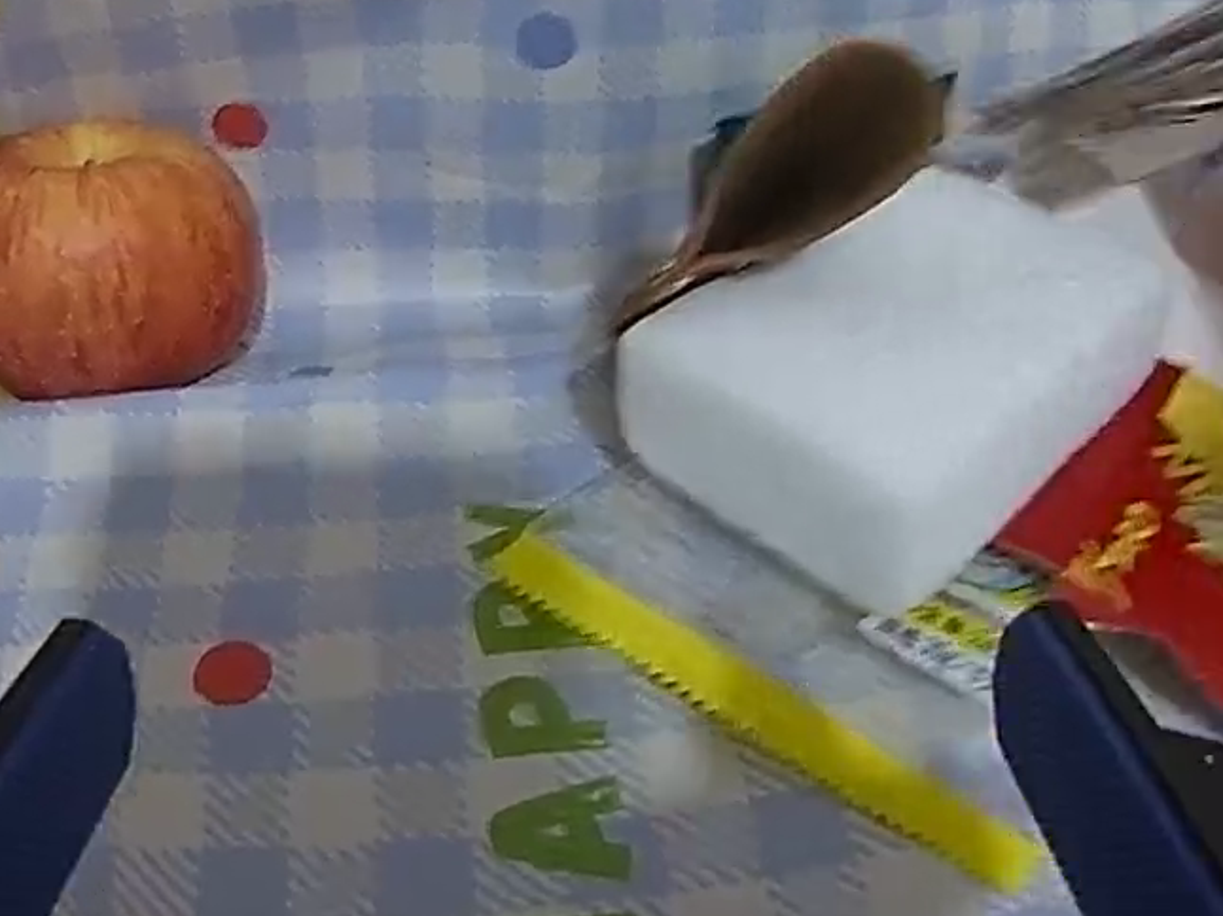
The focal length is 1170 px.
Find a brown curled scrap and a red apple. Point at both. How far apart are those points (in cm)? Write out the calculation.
Brown curled scrap: pixel (832, 163), depth ≈ 19.6 cm
Red apple: pixel (97, 258), depth ≈ 24.3 cm
Difference across the image ≈ 14.9 cm
Depth difference = 24.3 - 19.6 = 4.7 cm
Distance = sqrt(difference across the image^2 + depth difference^2) = sqrt(14.9^2 + 4.7^2) = 15.6 cm
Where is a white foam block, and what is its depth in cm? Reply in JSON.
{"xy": [888, 371], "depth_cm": 19.8}
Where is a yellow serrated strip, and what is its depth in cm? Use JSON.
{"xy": [756, 693], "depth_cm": 18.6}
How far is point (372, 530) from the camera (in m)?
0.233
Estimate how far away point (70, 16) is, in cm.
25.9
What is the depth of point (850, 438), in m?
0.188
